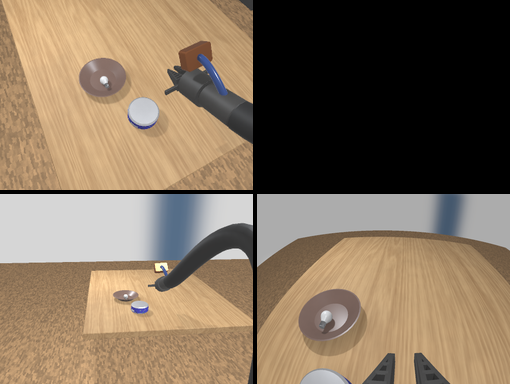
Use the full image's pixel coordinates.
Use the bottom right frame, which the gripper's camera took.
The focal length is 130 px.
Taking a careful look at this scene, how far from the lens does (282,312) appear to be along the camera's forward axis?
27.4cm

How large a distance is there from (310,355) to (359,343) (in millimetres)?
97

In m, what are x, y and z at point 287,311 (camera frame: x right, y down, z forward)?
(-0.257, 0.058, 0.278)

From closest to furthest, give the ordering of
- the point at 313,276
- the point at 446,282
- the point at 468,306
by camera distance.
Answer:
the point at 468,306 < the point at 446,282 < the point at 313,276

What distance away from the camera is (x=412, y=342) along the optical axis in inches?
8.33

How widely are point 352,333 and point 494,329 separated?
0.974 feet

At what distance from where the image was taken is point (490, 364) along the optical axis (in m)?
0.15

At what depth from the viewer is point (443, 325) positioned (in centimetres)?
23.1

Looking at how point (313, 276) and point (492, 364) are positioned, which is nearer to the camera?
point (492, 364)

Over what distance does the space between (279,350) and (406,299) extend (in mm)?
310

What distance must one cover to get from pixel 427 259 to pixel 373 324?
0.33 meters

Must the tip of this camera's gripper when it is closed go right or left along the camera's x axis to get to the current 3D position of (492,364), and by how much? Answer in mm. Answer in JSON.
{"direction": "right", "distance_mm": 174}

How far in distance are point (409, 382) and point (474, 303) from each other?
0.24 meters

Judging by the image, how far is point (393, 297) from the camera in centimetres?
30.6

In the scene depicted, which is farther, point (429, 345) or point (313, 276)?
point (313, 276)

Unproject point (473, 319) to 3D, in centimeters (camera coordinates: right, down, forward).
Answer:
(19.6, 6.8, 23.3)

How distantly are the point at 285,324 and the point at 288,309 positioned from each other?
2.02 inches

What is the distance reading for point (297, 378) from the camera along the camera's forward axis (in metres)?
0.15

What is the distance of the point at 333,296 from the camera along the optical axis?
298mm

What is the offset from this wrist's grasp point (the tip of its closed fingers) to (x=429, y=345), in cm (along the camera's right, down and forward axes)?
(6.2, 4.6, 11.2)

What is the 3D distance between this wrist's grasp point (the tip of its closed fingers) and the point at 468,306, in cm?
25.6

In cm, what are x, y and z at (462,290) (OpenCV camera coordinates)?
(21.4, 0.5, 31.0)

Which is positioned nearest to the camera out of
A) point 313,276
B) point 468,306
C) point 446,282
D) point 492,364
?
point 492,364

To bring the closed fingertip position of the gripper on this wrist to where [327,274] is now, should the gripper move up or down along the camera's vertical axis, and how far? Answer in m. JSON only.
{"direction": "up", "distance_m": 0.100}

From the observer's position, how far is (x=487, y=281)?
1.113 feet

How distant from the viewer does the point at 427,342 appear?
0.21 m
